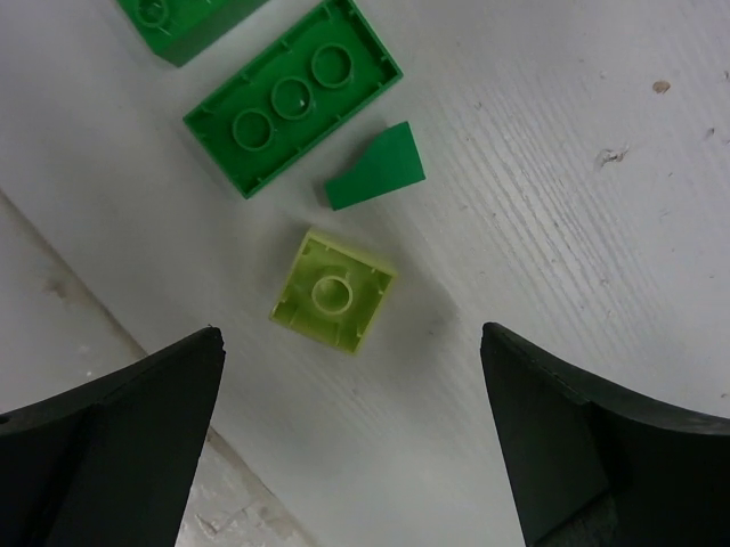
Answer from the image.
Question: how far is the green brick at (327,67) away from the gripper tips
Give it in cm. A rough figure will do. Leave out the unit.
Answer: 9

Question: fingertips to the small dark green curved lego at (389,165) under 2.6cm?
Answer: No.

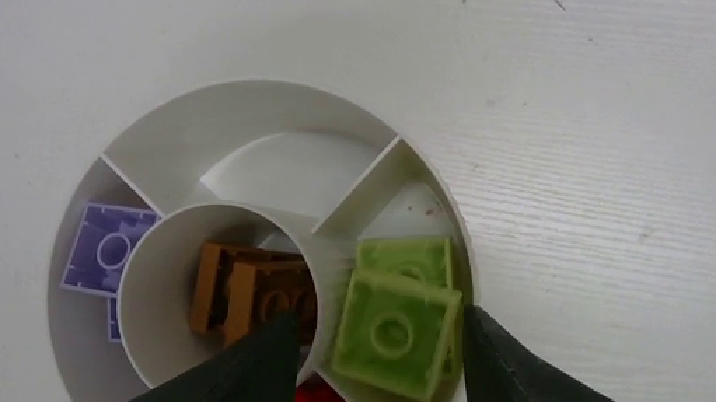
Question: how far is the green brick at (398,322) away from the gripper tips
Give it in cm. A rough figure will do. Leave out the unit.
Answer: 2

